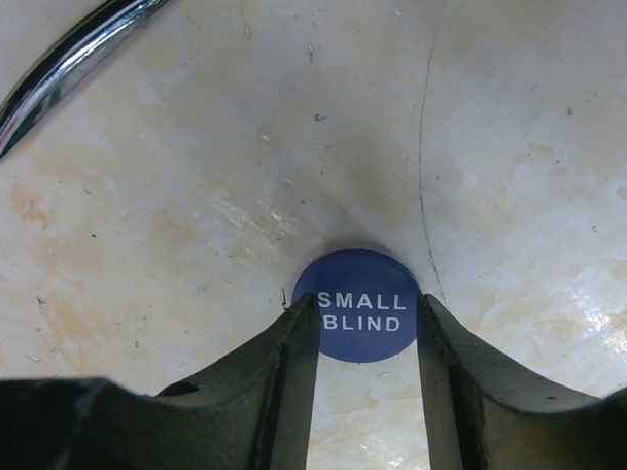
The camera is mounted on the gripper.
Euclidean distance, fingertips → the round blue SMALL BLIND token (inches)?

0.3 inches.

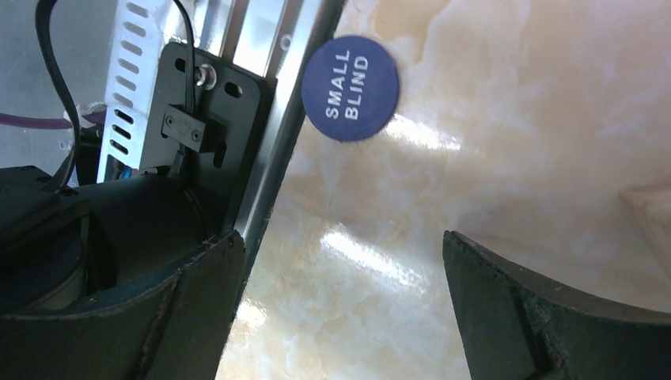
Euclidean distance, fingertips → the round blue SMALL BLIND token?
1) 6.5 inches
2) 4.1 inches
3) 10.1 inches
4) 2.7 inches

4) 2.7 inches

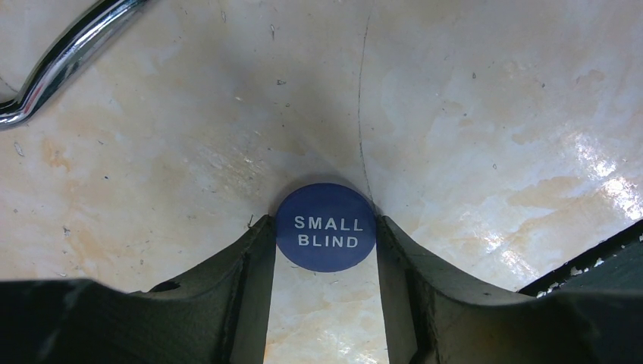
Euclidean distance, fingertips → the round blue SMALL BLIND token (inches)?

0.4 inches.

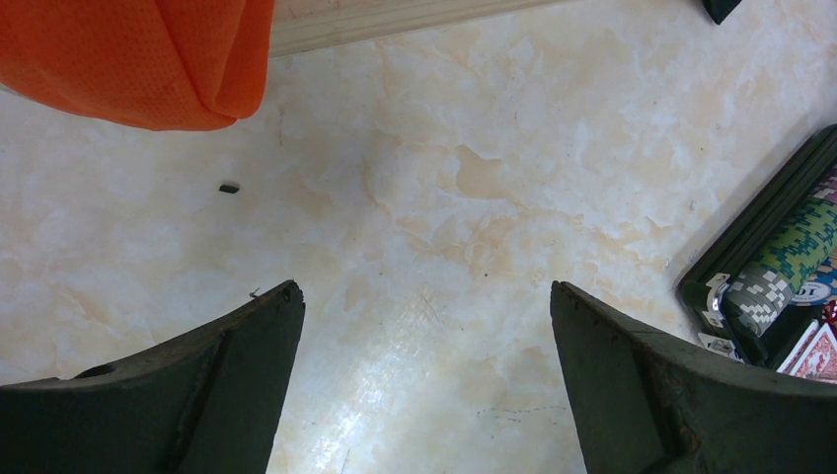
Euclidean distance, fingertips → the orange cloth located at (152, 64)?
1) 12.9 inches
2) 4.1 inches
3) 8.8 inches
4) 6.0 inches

2) 4.1 inches

